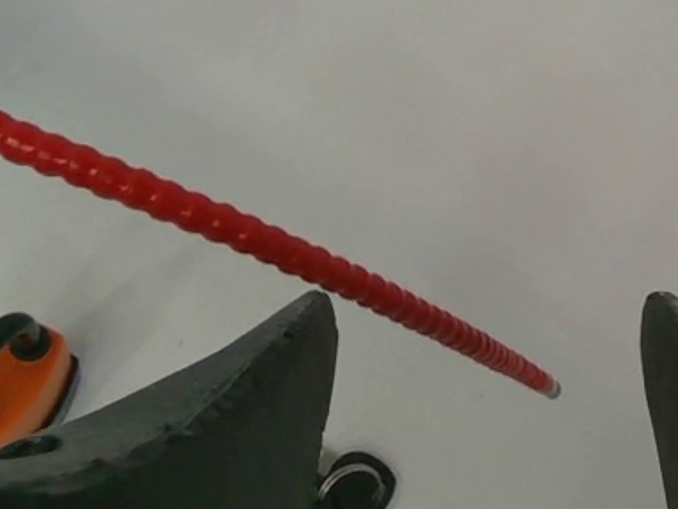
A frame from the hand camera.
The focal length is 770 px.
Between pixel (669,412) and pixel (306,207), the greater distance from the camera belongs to pixel (306,207).
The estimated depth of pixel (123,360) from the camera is 11 inches.
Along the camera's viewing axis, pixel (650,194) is 15 inches out.
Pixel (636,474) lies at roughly 12 inches from the camera.
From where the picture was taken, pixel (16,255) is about 12 inches away.
